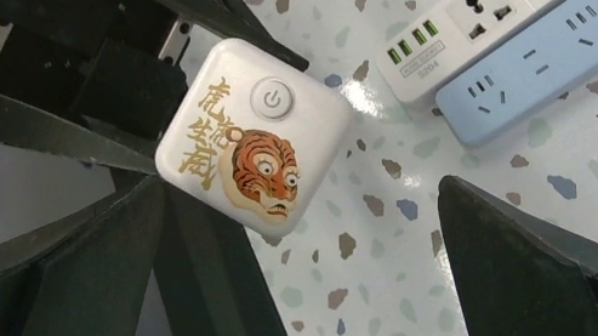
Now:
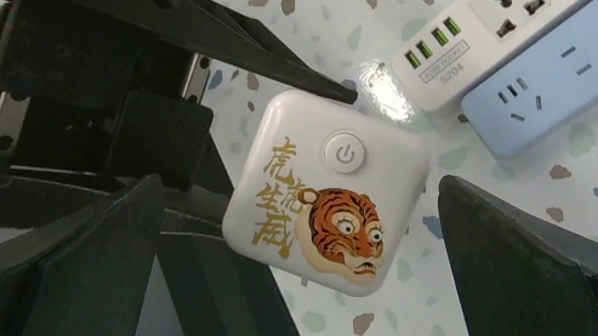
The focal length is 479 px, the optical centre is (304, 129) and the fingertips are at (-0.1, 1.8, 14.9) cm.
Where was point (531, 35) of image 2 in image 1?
[499, 38]
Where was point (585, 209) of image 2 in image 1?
[539, 194]
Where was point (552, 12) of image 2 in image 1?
[517, 19]
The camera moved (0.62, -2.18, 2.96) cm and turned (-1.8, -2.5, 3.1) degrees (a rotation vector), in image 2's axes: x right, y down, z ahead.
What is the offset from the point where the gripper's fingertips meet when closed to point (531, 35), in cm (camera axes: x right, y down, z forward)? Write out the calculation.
In image 1: (499, 38)
Lens distortion: small
Corrected for the turn = (499, 38) rotated by (1.8, 2.5, -3.1) degrees = (519, 9)
Parallax in y = 9 - 35 = -26 px
Pixels from centre = 9 - 129 = -120 px
Depth = (focal length × move down - pixels from centre × move ahead) / parallax = (479 × (-2.18) - (-120) × 2.96) / (-26) = (-1044.22 - (-355.2)) / (-26) = -689.02 / (-26) = 26.5 cm
Right of the camera = (x - centre x) × depth / focal length = (531 - 304) × 26.5 / 479 = 12.6 cm
Down from the camera = (y - centre y) × depth / focal length = (35 - 129) × 26.5 / 479 = -5.2 cm
Offset = (right, down, depth) - fingertips = (12.6, -5.2, 26.5) - (-0.1, 1.8, 14.9) = (12.7, -7.0, 11.6) cm
Would the fingertips close on that exact spot? no
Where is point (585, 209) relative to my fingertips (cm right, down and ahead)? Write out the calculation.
In image 1: (539, 194)
Lens distortion: small
Corrected for the turn = (539, 194) rotated by (1.8, 2.5, -3.1) degrees = (568, 166)
Parallax in y = 166 - 209 = -43 px
Pixels from centre = 166 - 129 = 37 px
Depth = (focal length × move down - pixels from centre × move ahead) / parallax = (479 × (-2.18) - 37 × 2.96) / (-43) = (-1044.22 - 109.52) / (-43) = -1153.74 / (-43) = 26.8 cm
Right of the camera ≈ 16.0 cm
Down from the camera ≈ 4.5 cm
Offset = (right, down, depth) - fingertips = (16.0, 4.5, 26.8) - (-0.1, 1.8, 14.9) = (16.1, 2.7, 11.9) cm
Would the fingertips close on that exact spot? no
